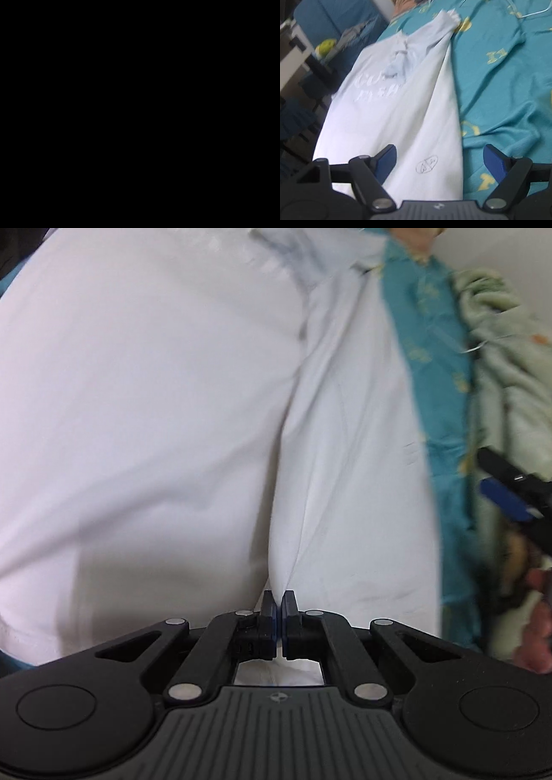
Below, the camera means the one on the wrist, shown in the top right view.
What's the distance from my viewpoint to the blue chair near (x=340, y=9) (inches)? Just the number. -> 50.6
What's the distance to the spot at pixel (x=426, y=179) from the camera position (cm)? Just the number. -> 24.3
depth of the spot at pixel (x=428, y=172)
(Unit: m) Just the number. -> 0.247
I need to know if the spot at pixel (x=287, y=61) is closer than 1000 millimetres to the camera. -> yes
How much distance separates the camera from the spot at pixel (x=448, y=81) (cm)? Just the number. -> 34.9
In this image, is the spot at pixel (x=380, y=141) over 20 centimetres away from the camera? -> yes
